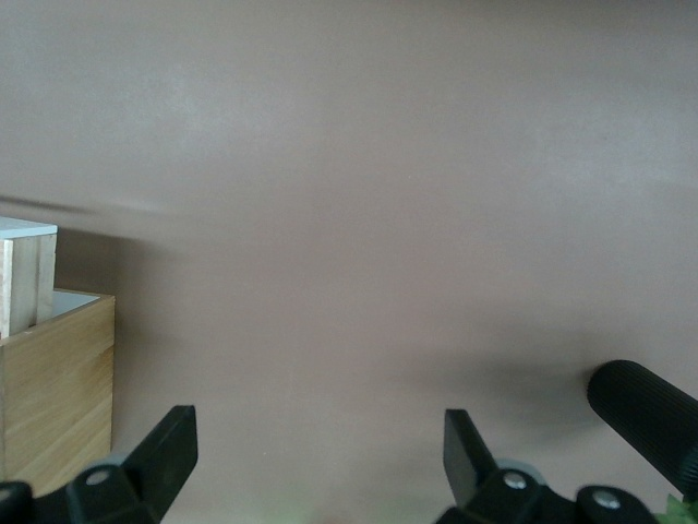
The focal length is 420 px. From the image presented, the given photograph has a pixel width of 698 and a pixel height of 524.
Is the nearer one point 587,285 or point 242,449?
point 587,285

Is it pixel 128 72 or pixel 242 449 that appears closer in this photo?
pixel 128 72

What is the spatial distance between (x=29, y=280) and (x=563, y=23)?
70.5 cm

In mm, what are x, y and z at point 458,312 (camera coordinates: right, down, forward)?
(153, 70, 606)

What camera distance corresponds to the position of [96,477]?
0.372ft

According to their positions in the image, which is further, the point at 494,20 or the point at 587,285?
the point at 587,285

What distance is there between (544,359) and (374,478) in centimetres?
31.7

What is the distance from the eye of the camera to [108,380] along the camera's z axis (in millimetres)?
619

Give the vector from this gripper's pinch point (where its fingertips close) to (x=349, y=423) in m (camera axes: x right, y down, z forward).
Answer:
(0.007, 0.182, 0.475)

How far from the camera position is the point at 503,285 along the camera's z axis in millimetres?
598

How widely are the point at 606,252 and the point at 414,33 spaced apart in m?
0.40

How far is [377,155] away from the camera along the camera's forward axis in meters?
0.57

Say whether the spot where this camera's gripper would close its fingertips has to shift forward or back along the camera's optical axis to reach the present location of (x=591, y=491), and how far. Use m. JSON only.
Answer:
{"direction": "back", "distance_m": 0.066}

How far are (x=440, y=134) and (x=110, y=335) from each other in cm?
54.7

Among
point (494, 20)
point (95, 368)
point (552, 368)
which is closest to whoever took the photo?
point (494, 20)

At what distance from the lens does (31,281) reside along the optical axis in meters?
0.45

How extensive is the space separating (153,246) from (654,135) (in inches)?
27.66

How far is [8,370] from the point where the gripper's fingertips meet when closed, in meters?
0.43

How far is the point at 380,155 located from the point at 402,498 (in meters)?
0.53

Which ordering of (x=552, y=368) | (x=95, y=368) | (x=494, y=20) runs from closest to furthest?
(x=494, y=20) → (x=95, y=368) → (x=552, y=368)

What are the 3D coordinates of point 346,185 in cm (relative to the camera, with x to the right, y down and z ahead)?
(-0.7, -10.7, 57.5)

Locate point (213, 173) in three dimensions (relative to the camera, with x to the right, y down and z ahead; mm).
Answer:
(-189, -124, 575)

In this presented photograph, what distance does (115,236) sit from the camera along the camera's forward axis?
0.59 m

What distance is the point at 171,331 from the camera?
61.6 cm

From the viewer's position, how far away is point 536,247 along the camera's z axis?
1.928 ft

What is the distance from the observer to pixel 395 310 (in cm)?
60.6

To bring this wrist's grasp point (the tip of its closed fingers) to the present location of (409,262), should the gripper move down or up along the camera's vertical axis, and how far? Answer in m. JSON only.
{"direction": "up", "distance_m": 0.061}
